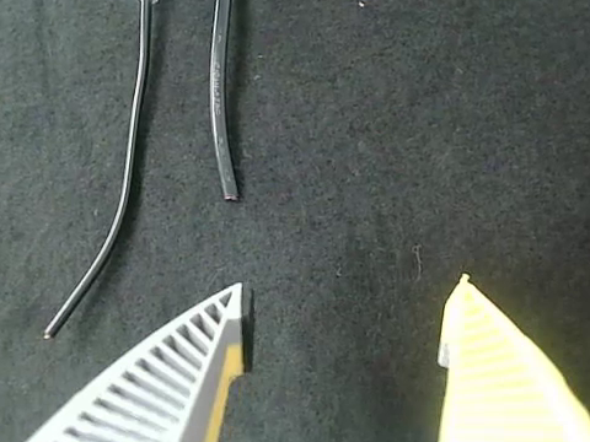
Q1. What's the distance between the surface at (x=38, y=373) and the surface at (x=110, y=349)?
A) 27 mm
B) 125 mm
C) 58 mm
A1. A

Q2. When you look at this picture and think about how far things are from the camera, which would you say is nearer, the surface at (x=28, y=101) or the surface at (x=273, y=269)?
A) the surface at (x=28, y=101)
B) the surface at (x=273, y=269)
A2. B

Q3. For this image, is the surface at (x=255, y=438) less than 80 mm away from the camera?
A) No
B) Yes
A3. A

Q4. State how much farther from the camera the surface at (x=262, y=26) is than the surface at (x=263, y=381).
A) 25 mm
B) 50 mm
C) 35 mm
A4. C

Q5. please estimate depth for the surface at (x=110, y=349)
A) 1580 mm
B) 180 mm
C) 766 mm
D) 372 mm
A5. B

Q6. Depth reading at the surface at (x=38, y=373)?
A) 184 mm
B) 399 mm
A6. A

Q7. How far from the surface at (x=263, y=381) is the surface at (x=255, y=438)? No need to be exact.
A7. 16 mm

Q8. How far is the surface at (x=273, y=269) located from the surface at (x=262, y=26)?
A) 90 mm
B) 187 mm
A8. A

